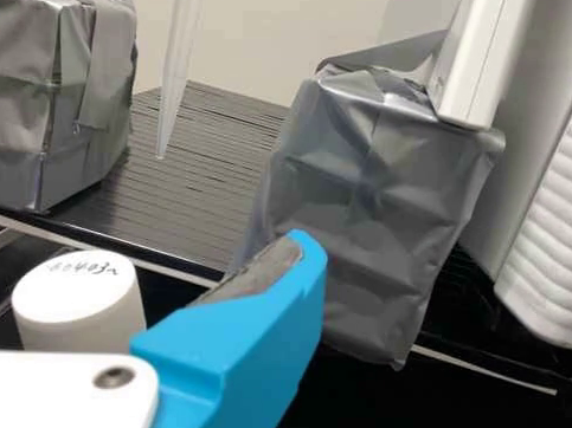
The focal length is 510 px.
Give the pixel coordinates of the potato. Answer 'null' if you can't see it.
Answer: null
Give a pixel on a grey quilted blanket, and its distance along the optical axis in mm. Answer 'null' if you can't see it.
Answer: null
Could you estimate how far the surface at (238,70) is from the camera, in mm? Number only.
Answer: 751
Locate a white cap and estimate the distance from the camera (mm). Answer 'null' if you can't see it.
Answer: (77,296), 163 millimetres
